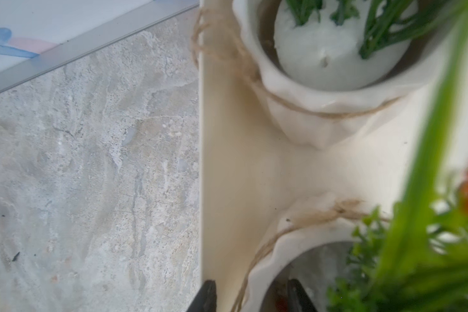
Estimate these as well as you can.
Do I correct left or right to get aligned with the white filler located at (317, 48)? right
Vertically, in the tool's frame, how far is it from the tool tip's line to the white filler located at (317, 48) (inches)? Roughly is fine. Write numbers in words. four inches up
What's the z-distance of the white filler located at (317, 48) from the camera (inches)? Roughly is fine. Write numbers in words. four inches
